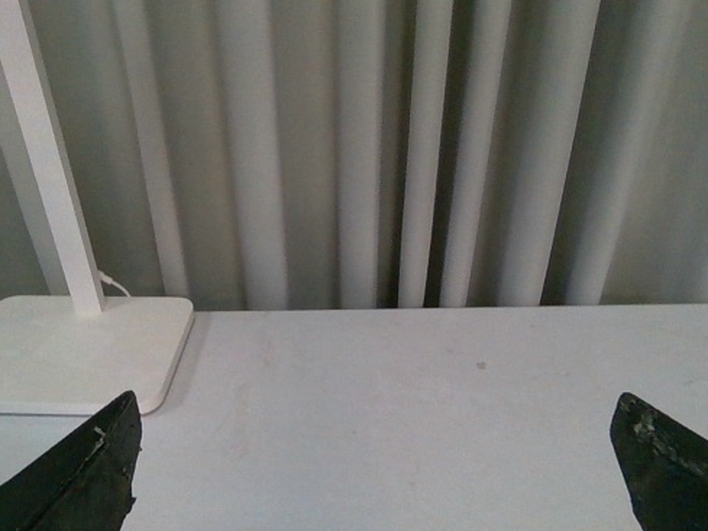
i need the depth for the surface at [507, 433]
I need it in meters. Roughly 0.471 meters from the viewpoint.
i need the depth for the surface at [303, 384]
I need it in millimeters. It's about 516 millimeters away.
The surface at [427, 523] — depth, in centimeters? Maybe 39.1 centimeters.
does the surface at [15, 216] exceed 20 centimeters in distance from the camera Yes
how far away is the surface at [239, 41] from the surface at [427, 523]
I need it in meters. Straight line: 0.418 meters.
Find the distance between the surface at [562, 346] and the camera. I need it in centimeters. Its depth is about 58.5 centimeters.
